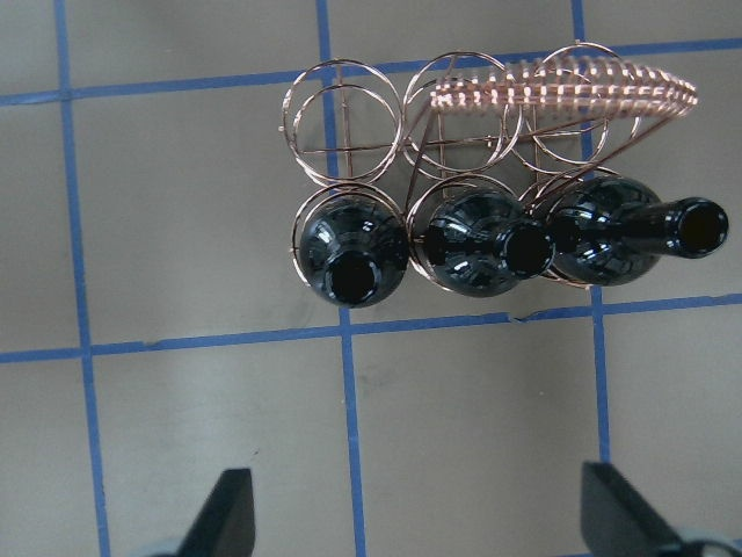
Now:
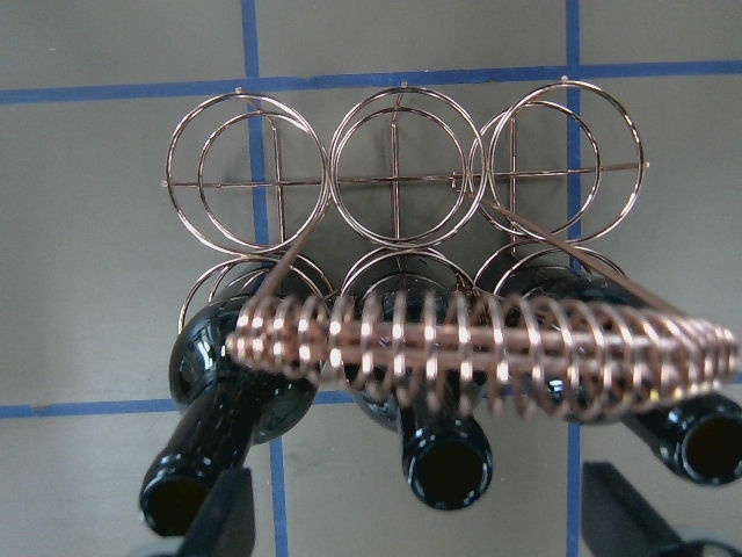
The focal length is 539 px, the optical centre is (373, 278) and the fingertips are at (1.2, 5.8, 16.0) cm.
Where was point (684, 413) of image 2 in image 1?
[675, 211]
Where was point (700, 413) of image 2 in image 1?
[685, 207]
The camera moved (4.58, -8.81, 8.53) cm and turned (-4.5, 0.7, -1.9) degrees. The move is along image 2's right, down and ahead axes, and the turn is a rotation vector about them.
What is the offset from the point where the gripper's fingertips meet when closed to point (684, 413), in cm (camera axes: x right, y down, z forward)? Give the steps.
In image 1: (675, 211)
Lens distortion: small
Corrected for the turn = (675, 211) rotated by (4.5, -0.7, 1.9) degrees = (673, 178)
Shift in y = 178 - 413 = -235 px
Pixels from centre = 178 - 278 = -100 px
Depth = (focal length · move down - pixels from centre · move ahead) / shift = (539 · (-8.81) - (-100) · 8.53) / (-235) = (-4748.59 - (-853)) / (-235) = -3895.59 / (-235) = 16.6 cm
Right of the camera = (x - centre x) · depth / focal length = (684 - 373) · 16.6 / 539 = 9.6 cm
Down from the camera = (y - centre y) · depth / focal length = (413 - 278) · 16.6 / 539 = 4.2 cm
Offset = (right, down, depth) - fingertips = (9.6, 4.2, 16.6) - (1.2, 5.8, 16.0) = (8.4, -1.6, 0.6) cm
Between the fingers? no
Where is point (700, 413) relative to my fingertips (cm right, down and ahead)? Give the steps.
In image 1: (685, 207)
Lens distortion: small
Corrected for the turn = (685, 207) rotated by (4.5, -0.7, 1.9) degrees = (683, 174)
Shift in y = 174 - 413 = -239 px
Pixels from centre = 174 - 278 = -104 px
Depth = (focal length · move down - pixels from centre · move ahead) / shift = (539 · (-8.81) - (-104) · 8.53) / (-239) = (-4748.59 - (-887.12)) / (-239) = -3861.47 / (-239) = 16.2 cm
Right of the camera = (x - centre x) · depth / focal length = (700 - 373) · 16.2 / 539 = 9.8 cm
Down from the camera = (y - centre y) · depth / focal length = (413 - 278) · 16.2 / 539 = 4.1 cm
Offset = (right, down, depth) - fingertips = (9.8, 4.1, 16.2) - (1.2, 5.8, 16.0) = (8.6, -1.7, 0.2) cm
Between the fingers? no
